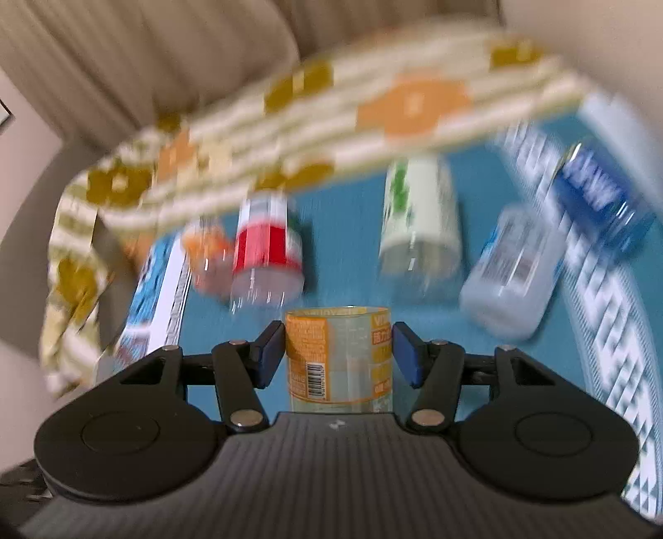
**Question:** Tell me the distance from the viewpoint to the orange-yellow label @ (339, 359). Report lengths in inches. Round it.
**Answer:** The depth is 5 in.

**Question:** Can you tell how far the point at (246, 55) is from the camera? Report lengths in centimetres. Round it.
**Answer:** Somewhere near 106 cm.

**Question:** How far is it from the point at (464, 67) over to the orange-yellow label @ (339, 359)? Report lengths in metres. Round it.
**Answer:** Close to 0.88 m.

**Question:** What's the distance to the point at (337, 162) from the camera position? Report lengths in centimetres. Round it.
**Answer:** 67 cm or so.

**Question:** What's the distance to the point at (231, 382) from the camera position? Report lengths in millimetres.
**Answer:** Estimated at 72 mm.

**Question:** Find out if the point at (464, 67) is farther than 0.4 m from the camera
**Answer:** Yes

